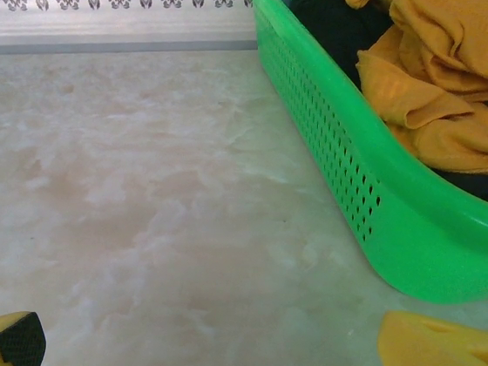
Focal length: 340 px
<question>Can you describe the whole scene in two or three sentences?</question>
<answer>A green perforated basket sits at the right on a pale, marble-patterned surface, holding crumpled mustard-coloured fabric and something dark. Most of the surface to its left is empty, with a pale strip and a decorative pattern along the top. Yellow and black parts show at the bottom corners.</answer>
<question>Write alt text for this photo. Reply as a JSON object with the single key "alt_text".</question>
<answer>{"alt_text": "A green plastic basket holding mustard-coloured and dark cloth on a pale marbled surface."}</answer>
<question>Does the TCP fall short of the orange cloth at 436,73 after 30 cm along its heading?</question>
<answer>no</answer>
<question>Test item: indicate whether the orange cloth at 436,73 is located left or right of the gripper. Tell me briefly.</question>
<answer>Right.</answer>
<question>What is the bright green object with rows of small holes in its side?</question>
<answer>It is a plastic laundry-style basket.</answer>
